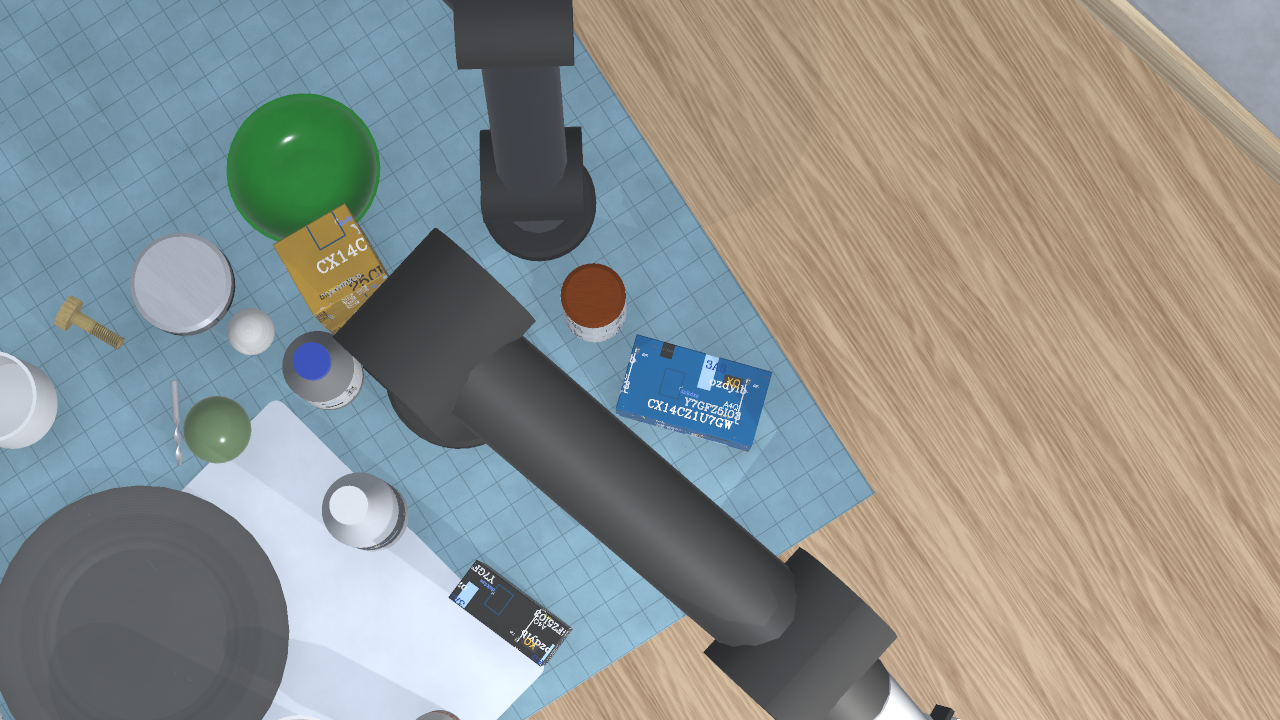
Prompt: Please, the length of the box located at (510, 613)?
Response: around 0.3ft

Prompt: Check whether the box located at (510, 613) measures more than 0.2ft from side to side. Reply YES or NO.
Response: NO

